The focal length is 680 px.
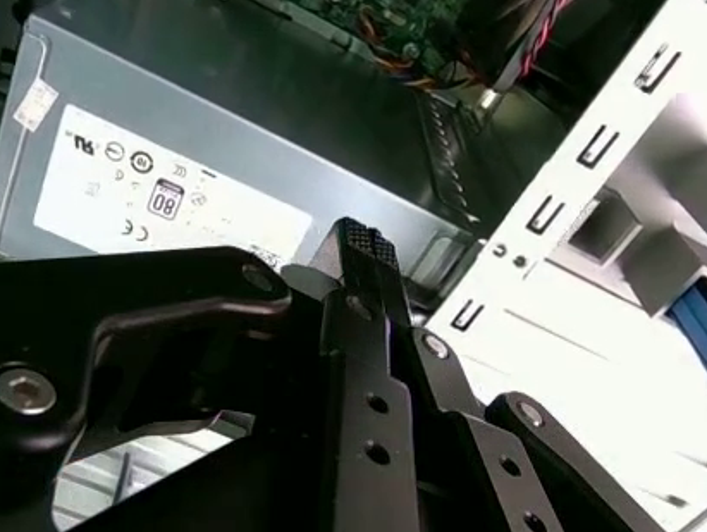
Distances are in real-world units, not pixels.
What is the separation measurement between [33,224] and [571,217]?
0.527 ft

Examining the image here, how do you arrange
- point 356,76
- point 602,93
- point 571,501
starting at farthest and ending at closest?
point 356,76, point 602,93, point 571,501

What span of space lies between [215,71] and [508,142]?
0.378 feet

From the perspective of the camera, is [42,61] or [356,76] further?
[356,76]

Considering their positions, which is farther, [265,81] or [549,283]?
[549,283]

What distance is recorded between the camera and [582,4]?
17.9 cm

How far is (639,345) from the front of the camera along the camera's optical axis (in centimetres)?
42.2

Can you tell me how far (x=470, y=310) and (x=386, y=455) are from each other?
12.6 cm

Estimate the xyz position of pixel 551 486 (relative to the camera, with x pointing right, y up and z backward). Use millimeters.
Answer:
(31, -35, -107)

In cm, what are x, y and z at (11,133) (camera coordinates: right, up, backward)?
(-10.0, 3.9, -19.5)

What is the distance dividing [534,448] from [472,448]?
2.0 centimetres

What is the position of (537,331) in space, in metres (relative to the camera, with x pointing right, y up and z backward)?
(0.112, -0.040, -0.418)

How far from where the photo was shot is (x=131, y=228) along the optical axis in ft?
0.69

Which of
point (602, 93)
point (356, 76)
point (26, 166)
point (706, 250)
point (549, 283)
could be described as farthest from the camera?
point (549, 283)

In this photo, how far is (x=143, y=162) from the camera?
0.20 m

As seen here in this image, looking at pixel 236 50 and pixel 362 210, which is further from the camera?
pixel 236 50

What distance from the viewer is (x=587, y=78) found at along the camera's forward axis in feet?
0.60

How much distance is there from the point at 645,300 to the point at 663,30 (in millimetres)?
231

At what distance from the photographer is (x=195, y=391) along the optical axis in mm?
105

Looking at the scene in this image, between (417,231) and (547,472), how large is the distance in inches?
4.34

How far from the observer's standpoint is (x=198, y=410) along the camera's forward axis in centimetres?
10.5

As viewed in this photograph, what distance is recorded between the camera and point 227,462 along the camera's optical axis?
0.268 feet

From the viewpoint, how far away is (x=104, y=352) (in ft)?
0.28
